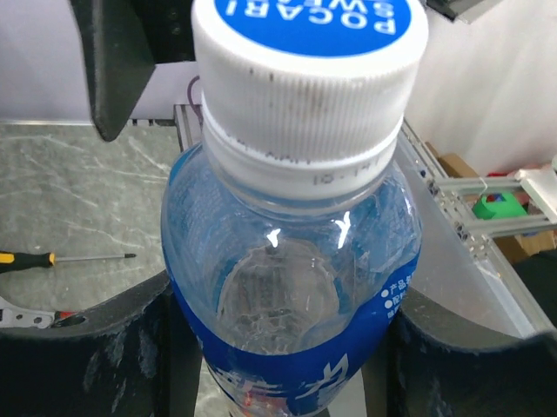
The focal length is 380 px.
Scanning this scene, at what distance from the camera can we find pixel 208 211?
0.073 m

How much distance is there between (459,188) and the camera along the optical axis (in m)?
0.819

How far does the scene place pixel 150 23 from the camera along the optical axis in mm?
205

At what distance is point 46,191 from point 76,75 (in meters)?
0.228

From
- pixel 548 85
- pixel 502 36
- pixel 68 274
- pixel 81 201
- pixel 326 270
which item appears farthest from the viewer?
pixel 548 85

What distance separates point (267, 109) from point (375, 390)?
0.084 meters

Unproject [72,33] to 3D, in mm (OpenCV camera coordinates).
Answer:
(-329, -281, 619)

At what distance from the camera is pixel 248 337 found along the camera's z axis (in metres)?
0.074

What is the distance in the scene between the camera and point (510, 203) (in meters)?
0.835

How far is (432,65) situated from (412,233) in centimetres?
120.6

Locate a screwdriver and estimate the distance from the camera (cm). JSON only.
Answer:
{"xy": [6, 260], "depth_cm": 48.0}

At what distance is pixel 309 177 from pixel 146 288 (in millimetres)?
62

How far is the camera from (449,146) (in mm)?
1464

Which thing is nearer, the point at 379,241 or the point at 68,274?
the point at 379,241

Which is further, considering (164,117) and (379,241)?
(164,117)

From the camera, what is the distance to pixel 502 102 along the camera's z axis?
137.1 cm

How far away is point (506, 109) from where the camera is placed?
140.8 cm

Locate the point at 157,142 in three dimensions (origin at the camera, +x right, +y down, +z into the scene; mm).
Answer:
(-221, -121, 707)
